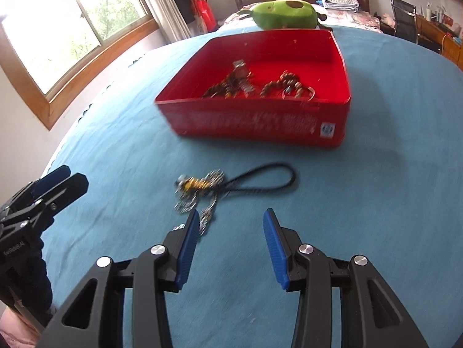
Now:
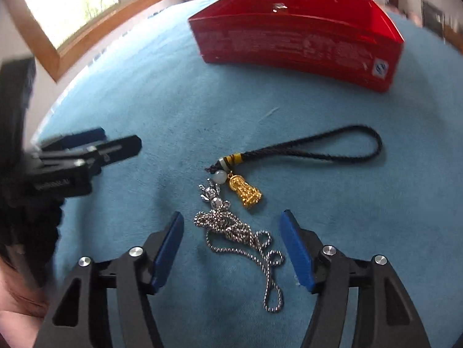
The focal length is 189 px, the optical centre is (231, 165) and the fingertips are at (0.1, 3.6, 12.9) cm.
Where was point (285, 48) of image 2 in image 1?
[238, 124]
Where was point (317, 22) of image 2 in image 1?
[261, 102]
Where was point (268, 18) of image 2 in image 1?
[219, 102]
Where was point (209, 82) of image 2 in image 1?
[180, 160]
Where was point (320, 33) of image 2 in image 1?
[266, 110]
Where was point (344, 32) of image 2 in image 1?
[287, 106]
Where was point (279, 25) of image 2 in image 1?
[229, 107]
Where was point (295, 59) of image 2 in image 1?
[249, 132]
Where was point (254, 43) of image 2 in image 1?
[211, 122]
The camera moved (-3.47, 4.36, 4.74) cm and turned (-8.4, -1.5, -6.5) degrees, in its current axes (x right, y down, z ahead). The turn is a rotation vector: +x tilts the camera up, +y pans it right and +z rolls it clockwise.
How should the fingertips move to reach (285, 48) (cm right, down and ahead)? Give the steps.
Same point in image 1: (238, 124)
Lens distortion: too large to triangulate
Depth by eye ≈ 16.4 cm
Right of the camera ≈ 5.6 cm
Down from the camera ≈ -12.2 cm
From the fingertips = (right, down, depth) - fingertips = (5.6, -12.2, 16.4) - (0.1, 3.6, 12.9) = (5.5, -15.8, 3.5) cm
Is that point where the fingertips would close? no
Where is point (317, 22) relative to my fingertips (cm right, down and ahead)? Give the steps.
Same point in image 1: (261, 102)
Lens distortion: too large to triangulate
Depth by eye ≈ 12.3 cm
Right of the camera ≈ 7.8 cm
Down from the camera ≈ -13.0 cm
From the fingertips = (right, down, depth) - fingertips = (7.8, -13.0, 12.3) - (0.1, 3.6, 12.9) = (7.7, -16.6, -0.6) cm
Is that point where the fingertips would close? no
